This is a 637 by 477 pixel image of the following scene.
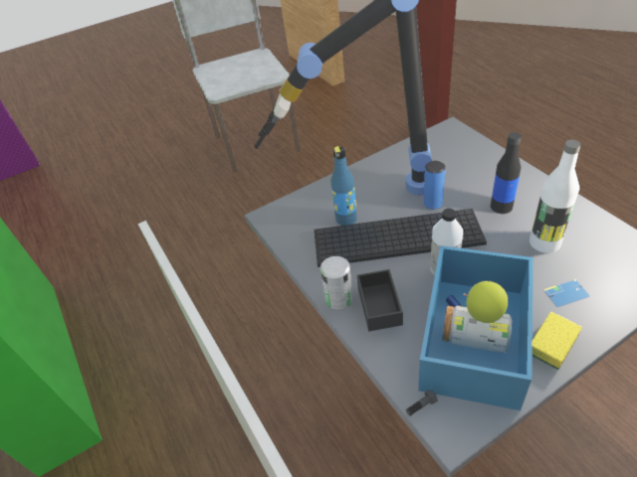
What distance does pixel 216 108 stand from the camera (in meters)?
2.62

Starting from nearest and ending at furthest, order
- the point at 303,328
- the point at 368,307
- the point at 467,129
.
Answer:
the point at 368,307 → the point at 467,129 → the point at 303,328

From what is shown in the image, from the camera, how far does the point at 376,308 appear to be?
1.20 metres

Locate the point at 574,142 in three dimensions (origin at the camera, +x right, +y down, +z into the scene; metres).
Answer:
(0.545, -0.204, 1.072)

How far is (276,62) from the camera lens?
2.79 meters

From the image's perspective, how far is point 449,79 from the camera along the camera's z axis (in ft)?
8.66

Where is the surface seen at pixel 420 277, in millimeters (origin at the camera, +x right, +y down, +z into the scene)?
(250, 96, 1249)

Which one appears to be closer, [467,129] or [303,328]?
[467,129]

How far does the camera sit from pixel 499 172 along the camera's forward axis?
1.29 meters

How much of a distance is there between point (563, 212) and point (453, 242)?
0.27 metres

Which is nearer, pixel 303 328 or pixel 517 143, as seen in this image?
pixel 517 143

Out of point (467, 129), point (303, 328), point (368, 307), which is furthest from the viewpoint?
point (303, 328)

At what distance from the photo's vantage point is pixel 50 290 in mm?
2327

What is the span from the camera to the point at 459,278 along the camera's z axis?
1.20 m

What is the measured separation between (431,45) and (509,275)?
1733mm

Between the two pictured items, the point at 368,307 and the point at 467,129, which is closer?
the point at 368,307

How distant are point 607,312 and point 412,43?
2.446ft

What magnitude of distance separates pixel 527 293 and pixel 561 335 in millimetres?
114

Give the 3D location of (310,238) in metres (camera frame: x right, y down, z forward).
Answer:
(-0.022, 0.002, 1.387)

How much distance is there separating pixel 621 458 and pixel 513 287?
35.48 inches

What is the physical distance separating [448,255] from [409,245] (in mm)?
160

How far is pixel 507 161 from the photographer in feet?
4.14

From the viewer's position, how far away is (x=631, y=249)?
4.042ft
